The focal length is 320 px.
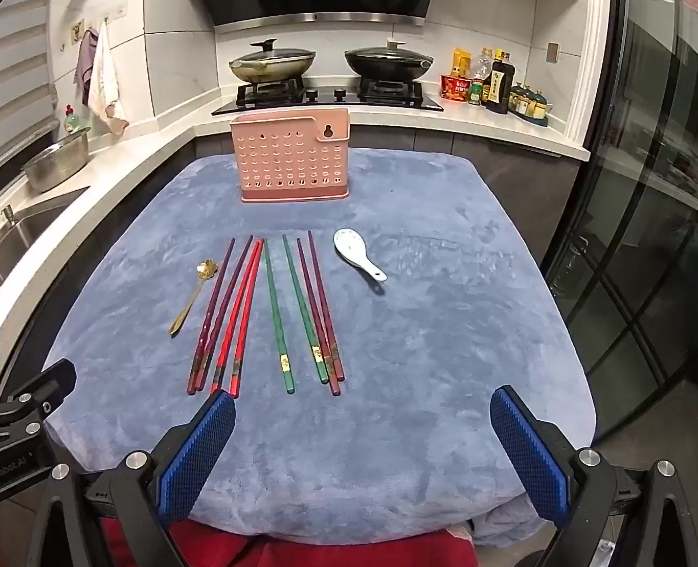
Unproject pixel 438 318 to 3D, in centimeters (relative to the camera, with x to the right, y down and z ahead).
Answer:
(9.7, 3.8, 33.4)

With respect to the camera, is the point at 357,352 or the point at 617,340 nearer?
the point at 357,352

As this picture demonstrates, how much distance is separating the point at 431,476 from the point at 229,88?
5.178 ft

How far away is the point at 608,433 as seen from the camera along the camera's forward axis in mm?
723

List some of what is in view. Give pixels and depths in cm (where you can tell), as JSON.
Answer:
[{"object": "glass door", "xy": [669, 217]}, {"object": "blue cloth", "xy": [438, 370], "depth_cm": 28.7}, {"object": "pink perforated utensil holder", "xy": [291, 158], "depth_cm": 46.6}, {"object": "gold spoon", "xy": [192, 296], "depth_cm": 36.0}, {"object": "white ceramic spoon", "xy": [359, 257], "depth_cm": 39.2}]

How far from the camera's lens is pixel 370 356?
11.86 inches

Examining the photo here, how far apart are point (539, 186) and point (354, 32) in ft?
3.247

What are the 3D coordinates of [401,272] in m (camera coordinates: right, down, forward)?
(0.064, -0.014, 0.389)

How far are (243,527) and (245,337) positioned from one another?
18.9 cm

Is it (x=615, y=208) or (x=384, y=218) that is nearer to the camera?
(x=384, y=218)

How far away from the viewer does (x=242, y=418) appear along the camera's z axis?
251mm

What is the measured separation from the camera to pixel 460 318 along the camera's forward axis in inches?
13.15

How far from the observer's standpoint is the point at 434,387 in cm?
27.3

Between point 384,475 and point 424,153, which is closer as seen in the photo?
point 384,475

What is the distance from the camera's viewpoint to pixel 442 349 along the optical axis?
0.997ft

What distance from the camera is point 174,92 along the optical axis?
850mm

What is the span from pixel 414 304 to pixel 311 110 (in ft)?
1.164

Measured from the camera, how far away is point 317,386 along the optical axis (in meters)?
0.276
